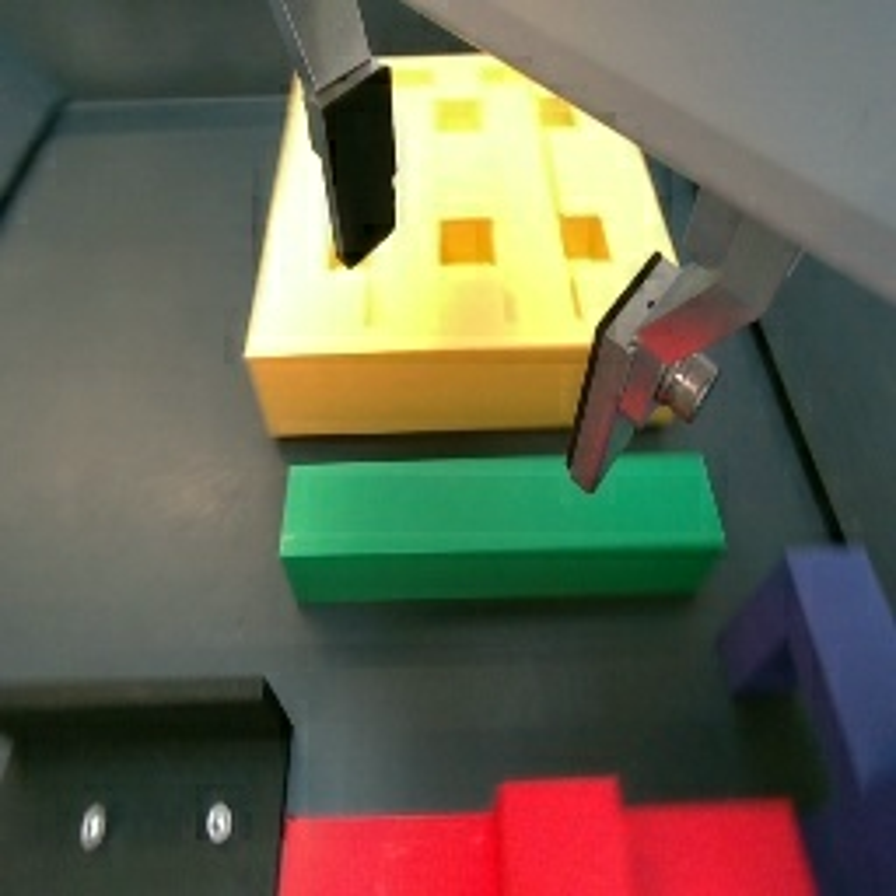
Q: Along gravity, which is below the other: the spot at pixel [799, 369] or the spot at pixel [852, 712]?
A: The spot at pixel [799, 369] is lower.
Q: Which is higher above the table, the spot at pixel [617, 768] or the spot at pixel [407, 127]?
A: It's the spot at pixel [407, 127].
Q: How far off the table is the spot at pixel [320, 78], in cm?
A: Its height is 18.3 centimetres.
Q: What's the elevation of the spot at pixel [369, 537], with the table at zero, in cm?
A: Its height is 3.7 centimetres.
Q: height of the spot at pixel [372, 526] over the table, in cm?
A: It's 3.7 centimetres up.
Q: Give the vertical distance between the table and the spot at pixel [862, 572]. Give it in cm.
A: Its height is 6.7 centimetres.
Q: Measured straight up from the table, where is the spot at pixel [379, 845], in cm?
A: It's 6.8 centimetres up.
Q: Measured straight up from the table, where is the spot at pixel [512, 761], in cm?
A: It's 0.0 centimetres up.
